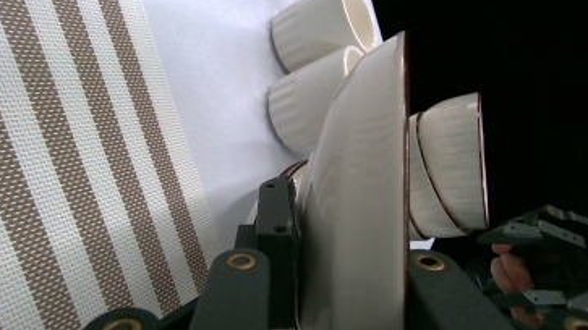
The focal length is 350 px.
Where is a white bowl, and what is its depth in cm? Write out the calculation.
Location: (449, 123)
Edges: (447, 100), (457, 223)
Size in the image = sqrt((457 - 447)^2 + (223 - 100)^2) = 123 px
Actual size ≈ 9.9 cm
Depth = focal length * actual size / size in the image = 350 * 9.9 / 123 = 28.2 cm
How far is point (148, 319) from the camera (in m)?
0.06
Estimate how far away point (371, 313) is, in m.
0.07
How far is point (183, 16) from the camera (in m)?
0.21
